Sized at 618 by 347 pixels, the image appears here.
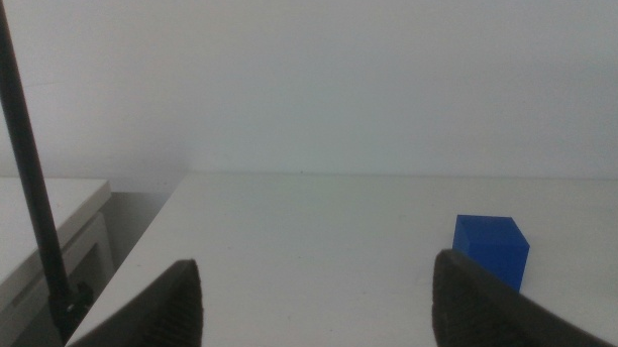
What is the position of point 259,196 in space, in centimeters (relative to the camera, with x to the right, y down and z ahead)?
(-6.7, 3.1, 61.5)

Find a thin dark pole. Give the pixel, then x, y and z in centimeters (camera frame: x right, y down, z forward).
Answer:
[24, 161], at (-27.1, -1.1, 43.9)

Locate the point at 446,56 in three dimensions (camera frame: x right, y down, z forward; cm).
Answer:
(17.8, -15.1, 59.0)

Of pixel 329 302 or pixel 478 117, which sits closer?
pixel 329 302

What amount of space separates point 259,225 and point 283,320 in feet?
0.550

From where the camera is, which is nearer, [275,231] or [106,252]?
[275,231]

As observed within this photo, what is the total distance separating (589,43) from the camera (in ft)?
1.870

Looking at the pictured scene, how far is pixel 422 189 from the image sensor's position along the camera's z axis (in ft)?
2.045

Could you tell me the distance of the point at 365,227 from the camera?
20.91 inches

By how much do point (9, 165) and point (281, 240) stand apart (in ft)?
1.559

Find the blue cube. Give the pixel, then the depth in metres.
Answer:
(491, 251), 0.389 metres

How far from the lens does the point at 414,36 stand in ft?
1.911

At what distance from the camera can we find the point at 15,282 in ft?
1.519

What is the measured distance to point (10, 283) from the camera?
17.91 inches

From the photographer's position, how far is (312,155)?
661 millimetres

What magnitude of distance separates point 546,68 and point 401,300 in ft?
1.234

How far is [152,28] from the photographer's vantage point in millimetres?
604

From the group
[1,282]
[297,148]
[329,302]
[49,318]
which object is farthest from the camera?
[297,148]

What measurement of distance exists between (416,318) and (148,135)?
18.24 inches
